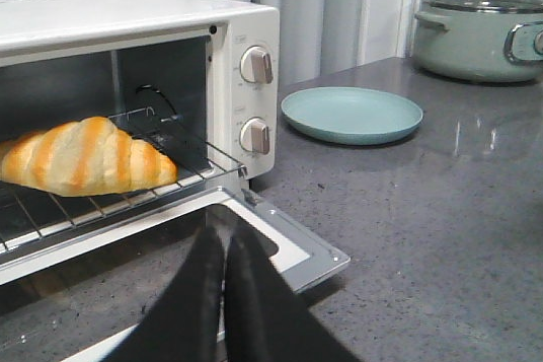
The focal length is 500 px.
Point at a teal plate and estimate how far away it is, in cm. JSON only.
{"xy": [333, 115], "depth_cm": 74.7}
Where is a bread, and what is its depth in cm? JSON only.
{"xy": [88, 156], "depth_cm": 38.4}
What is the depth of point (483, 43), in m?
0.85
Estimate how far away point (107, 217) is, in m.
0.44
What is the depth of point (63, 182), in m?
0.38
